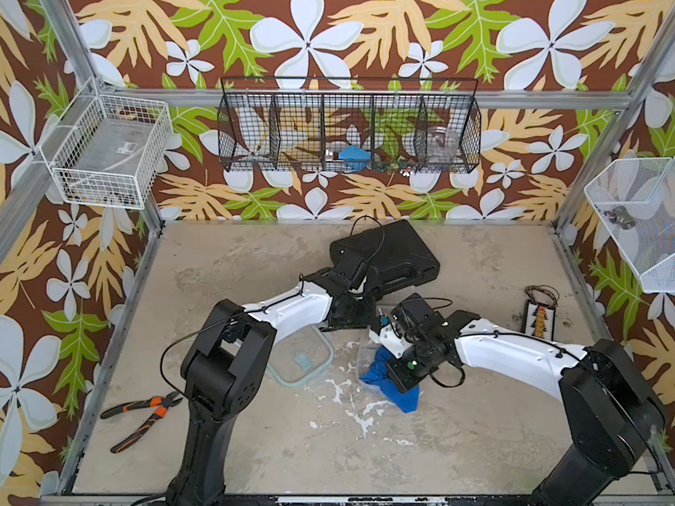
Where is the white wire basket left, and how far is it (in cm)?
(112, 150), 87.0 cm
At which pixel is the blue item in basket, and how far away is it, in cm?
(355, 157), 95.6 cm
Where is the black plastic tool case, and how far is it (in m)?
(382, 258), 1.061 m
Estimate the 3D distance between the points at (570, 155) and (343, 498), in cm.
97.8
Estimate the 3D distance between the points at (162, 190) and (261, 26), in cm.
54.6
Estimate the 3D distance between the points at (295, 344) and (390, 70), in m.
0.644
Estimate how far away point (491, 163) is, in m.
1.111
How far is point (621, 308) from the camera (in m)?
1.014
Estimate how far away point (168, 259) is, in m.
1.160
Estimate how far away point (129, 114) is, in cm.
95.0
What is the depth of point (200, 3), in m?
0.808
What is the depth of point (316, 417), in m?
0.882
